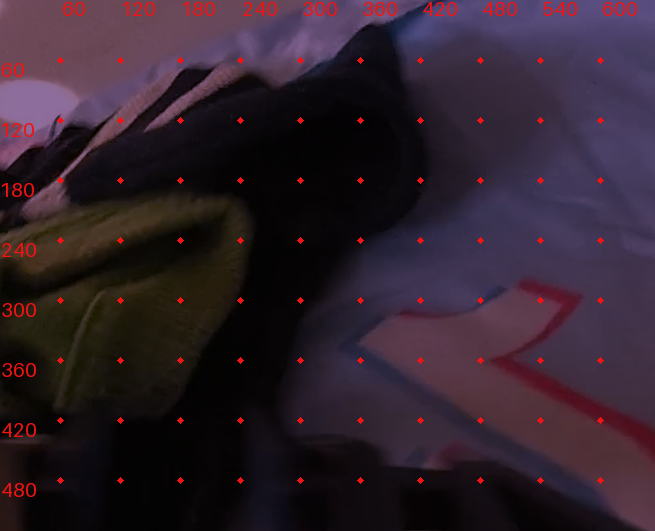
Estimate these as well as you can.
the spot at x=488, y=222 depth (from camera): 0.191 meters
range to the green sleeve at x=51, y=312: 0.159 meters
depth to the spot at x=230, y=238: 0.185 meters
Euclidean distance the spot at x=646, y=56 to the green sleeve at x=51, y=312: 0.219 meters
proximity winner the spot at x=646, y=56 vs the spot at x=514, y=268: The spot at x=514, y=268
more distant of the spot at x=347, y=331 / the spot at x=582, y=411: The spot at x=347, y=331
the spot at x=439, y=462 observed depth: 0.142 meters
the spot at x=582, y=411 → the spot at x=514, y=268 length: 0.050 meters
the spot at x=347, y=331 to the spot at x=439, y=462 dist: 0.052 meters
